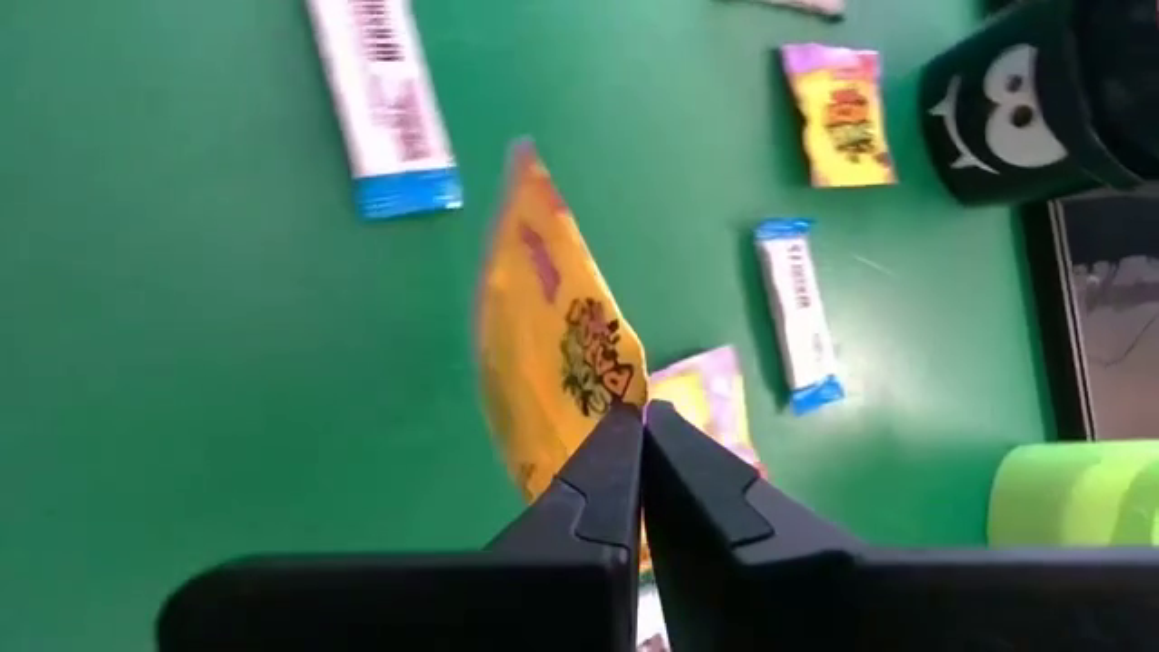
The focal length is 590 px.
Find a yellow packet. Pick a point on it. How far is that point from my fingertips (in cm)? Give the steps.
Where the fingertips would meet: pixel (646, 426), depth: about 10.9 cm
Yellow packet: pixel (835, 73), depth: about 30.2 cm
Ahead = object depth - fingertip depth = 30.2 - 10.9 = 19.3 cm
Right of the fingertips: about 11.7 cm
Down from the fingertips: about -15.0 cm
Distance = sqrt(ahead^2 + right^2 + down^2) = sqrt(19.3^2 + 11.7^2 + (-15.0)^2) = 27.1 cm
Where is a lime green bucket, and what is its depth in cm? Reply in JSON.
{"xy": [1076, 489], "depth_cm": 32.5}
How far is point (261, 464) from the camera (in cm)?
16.6
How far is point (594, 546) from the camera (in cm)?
5.8
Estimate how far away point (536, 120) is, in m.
0.22
